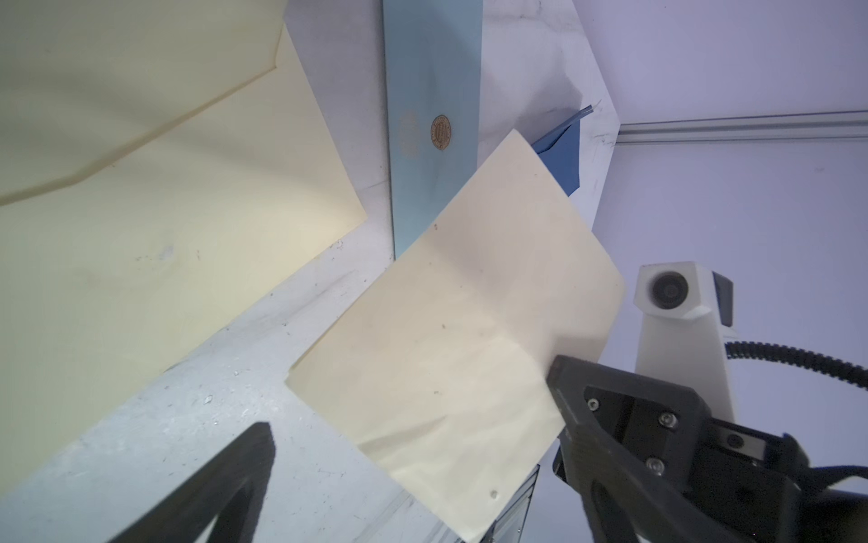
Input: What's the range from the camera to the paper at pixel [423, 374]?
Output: 4.5 in
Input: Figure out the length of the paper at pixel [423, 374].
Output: 5.6 in
